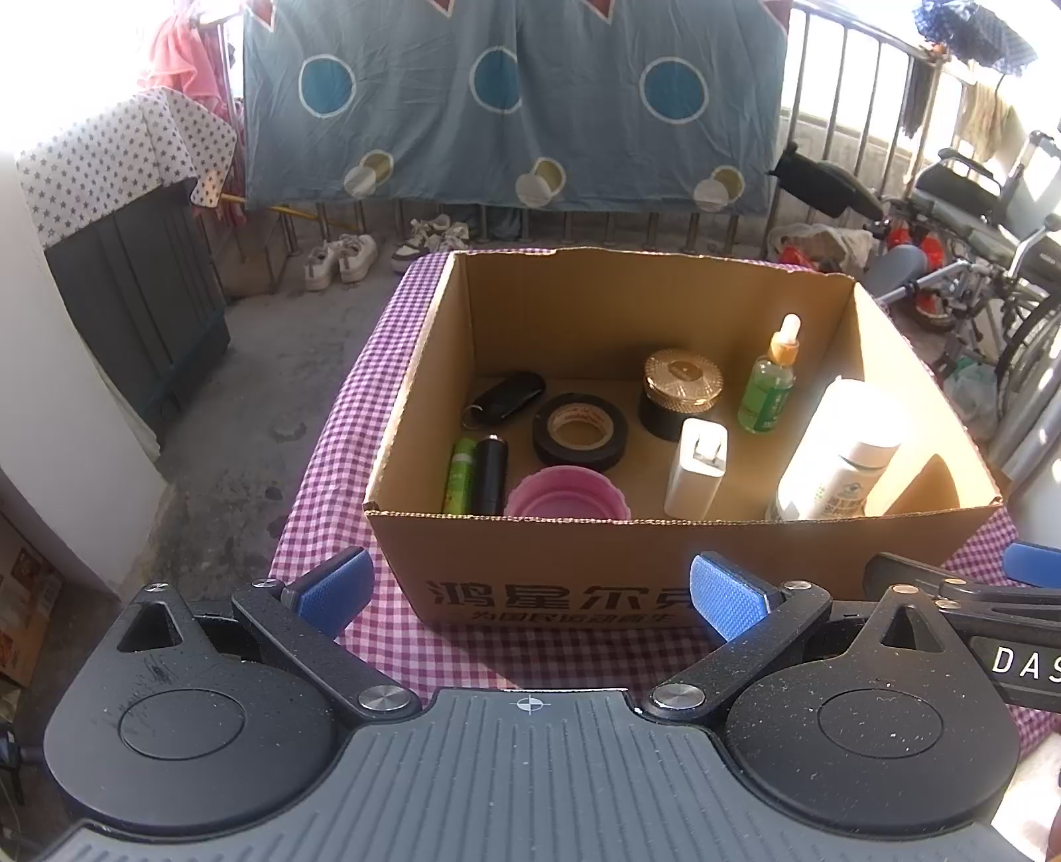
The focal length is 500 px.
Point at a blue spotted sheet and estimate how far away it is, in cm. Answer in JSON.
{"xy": [512, 99], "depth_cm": 116.5}
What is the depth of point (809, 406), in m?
0.350
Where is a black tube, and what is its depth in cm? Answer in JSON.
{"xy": [489, 470], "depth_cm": 29.2}
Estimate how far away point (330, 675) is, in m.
0.063
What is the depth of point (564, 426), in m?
0.330
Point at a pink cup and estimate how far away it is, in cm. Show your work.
Pixel: (565, 494)
Endpoints: (511, 490), (622, 493)
Size in pixels = √((622 - 511)² + (493 - 490)²) = 111 px
Physical size ≈ 6.1 cm
Distance from the camera = focal length · physical size / size in pixels = 500 · 6.1 / 111 = 27.5 cm
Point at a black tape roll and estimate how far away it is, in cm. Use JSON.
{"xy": [580, 431], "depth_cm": 32.7}
